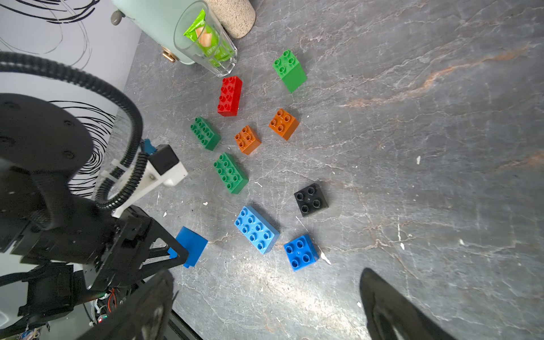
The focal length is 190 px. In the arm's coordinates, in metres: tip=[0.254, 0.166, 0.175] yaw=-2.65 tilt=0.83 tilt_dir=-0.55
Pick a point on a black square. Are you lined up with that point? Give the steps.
Black square: pixel (311, 199)
Where the gripper would land if lowered vertically: (333, 241)
Error right in the picture ≈ -0.019 m
Error up in the picture ≈ 0.049 m
Picture right, in the arm's axes = (cos(yaw), sin(yaw)) = (cos(-2.65), sin(-2.65)) = (-0.882, -0.472)
Picture up, in the arm's axes = (-sin(yaw), cos(yaw)) = (0.472, -0.882)
Move = error right * picture right + error up * picture up = -0.019 * (-0.882, -0.472) + 0.049 * (0.472, -0.882) = (0.040, -0.034) m
Target = tip + move = (0.254, 0.166) + (0.040, -0.034) = (0.294, 0.132) m
Length of the move = sqrt(0.040^2 + (-0.034)^2) = 0.052 m
Lined up (within 0.02 m)? 0.052 >= 0.02, so no
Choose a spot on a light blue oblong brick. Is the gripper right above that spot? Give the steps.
Light blue oblong brick: pixel (257, 228)
Where the gripper would land if lowered vertically: (333, 241)
Error right in the picture ≈ -0.098 m
Error up in the picture ≈ 0.013 m
Picture right, in the arm's axes = (cos(yaw), sin(yaw)) = (cos(-2.65), sin(-2.65)) = (-0.882, -0.472)
Picture up, in the arm's axes = (-sin(yaw), cos(yaw)) = (0.472, -0.882)
Move = error right * picture right + error up * picture up = -0.098 * (-0.882, -0.472) + 0.013 * (0.472, -0.882) = (0.093, 0.035) m
Target = tip + move = (0.254, 0.166) + (0.093, 0.035) = (0.347, 0.201) m
Length of the move = sqrt(0.093^2 + 0.035^2) = 0.099 m
Lined up (within 0.02 m)? 0.099 >= 0.02, so no
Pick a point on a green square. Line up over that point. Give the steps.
Green square: pixel (289, 70)
Where the gripper would land if lowered vertically: (333, 241)
Error right in the picture ≈ -0.036 m
Error up in the picture ≈ 0.215 m
Picture right, in the arm's axes = (cos(yaw), sin(yaw)) = (cos(-2.65), sin(-2.65)) = (-0.882, -0.472)
Picture up, in the arm's axes = (-sin(yaw), cos(yaw)) = (0.472, -0.882)
Move = error right * picture right + error up * picture up = -0.036 * (-0.882, -0.472) + 0.215 * (0.472, -0.882) = (0.133, -0.173) m
Target = tip + move = (0.254, 0.166) + (0.133, -0.173) = (0.387, -0.007) m
Length of the move = sqrt(0.133^2 + (-0.173)^2) = 0.218 m
Lined up before moving (within 0.02 m)? 0.218 >= 0.02, so no
